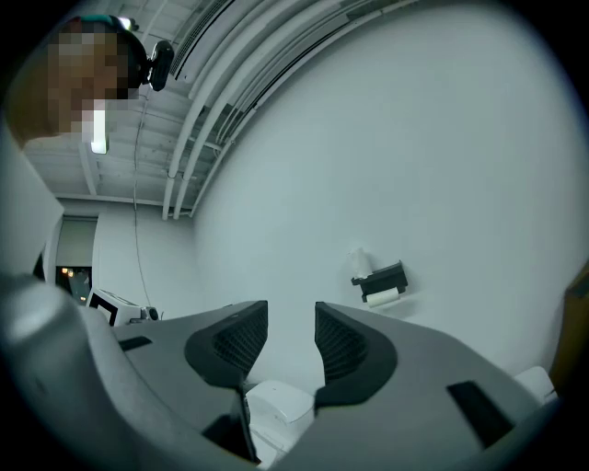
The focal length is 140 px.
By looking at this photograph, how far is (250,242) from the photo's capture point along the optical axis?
1.020 meters

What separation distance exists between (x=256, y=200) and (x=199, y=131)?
53.23 inches

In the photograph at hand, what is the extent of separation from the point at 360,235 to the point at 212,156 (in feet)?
7.002

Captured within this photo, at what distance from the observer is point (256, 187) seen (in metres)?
1.002

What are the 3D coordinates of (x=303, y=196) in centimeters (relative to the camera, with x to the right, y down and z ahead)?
(5.8, -19.8, 73.3)

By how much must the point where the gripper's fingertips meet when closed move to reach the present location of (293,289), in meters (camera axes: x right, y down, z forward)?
(0.011, 0.266, 0.645)

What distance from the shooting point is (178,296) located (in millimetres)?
1577

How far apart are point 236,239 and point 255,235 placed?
0.882ft

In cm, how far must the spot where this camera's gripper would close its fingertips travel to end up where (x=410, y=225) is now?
54.9

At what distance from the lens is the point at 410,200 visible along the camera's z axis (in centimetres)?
42.0

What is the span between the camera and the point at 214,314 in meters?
0.073

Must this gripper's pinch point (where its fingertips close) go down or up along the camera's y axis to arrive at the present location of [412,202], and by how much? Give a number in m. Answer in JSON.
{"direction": "up", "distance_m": 0.165}

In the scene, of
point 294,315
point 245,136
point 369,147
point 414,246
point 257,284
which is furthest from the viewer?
point 245,136

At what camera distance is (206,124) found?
0.966 meters

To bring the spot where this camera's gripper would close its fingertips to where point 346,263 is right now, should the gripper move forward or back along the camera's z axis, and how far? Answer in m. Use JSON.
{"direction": "forward", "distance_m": 0.469}

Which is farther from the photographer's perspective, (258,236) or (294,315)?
(258,236)

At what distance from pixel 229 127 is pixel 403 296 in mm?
1890

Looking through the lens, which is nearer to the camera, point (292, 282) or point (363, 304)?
point (363, 304)

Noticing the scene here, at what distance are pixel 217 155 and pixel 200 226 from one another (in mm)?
1111

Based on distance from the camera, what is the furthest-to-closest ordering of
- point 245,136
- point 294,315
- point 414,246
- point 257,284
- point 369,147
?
point 245,136 > point 257,284 > point 294,315 > point 369,147 > point 414,246

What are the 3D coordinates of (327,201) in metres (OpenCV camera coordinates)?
(0.166, -0.153, 0.644)

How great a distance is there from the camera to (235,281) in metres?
1.168

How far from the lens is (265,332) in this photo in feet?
0.331

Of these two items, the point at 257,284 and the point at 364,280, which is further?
the point at 257,284

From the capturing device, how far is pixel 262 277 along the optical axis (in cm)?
92.2

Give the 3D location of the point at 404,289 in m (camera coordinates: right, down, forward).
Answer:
(0.372, 0.187, 0.369)

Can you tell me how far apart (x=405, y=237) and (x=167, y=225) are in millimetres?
2949
